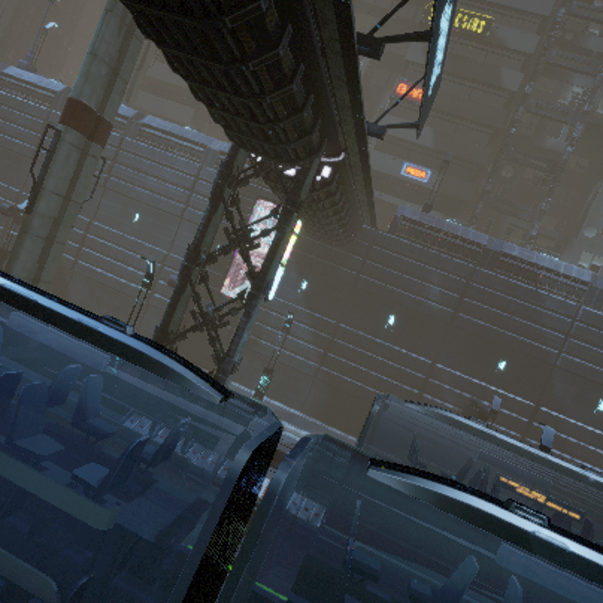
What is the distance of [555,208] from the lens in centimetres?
4307

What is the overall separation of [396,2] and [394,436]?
3640cm

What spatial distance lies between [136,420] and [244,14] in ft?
40.9

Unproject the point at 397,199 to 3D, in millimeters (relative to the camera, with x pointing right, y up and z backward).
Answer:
(7600, 8019, -38165)

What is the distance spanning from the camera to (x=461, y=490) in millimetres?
5348

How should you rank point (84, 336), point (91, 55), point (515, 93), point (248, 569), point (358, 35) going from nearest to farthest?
point (248, 569) → point (84, 336) → point (358, 35) → point (91, 55) → point (515, 93)

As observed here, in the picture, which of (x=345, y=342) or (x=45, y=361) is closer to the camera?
(x=45, y=361)

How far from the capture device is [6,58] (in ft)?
180

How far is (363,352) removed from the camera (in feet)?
92.8

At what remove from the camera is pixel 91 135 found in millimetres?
19650

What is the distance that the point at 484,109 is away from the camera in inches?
1475

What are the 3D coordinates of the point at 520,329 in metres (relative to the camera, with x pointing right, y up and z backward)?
(12.24, -1.59, -26.83)

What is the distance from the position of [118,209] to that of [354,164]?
19.4 m

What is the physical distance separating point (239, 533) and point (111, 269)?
28071mm

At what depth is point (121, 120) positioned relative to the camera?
32824 mm

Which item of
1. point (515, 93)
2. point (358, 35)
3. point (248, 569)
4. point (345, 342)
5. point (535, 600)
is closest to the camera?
point (248, 569)

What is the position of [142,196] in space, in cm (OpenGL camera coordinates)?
(-1047, 688, -3163)

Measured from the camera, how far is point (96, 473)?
5658 mm

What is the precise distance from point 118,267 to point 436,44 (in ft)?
82.8

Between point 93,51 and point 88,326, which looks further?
point 93,51

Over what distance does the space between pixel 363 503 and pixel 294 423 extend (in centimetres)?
1284

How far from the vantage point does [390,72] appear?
42060 mm

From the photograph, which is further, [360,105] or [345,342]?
[345,342]
